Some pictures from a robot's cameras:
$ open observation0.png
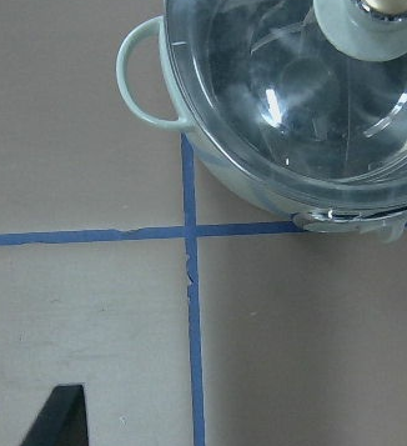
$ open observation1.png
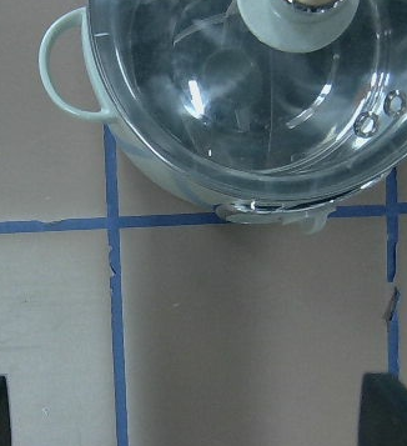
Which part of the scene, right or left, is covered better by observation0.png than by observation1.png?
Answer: left
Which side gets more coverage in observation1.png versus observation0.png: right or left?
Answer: right
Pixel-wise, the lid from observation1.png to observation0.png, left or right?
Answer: right
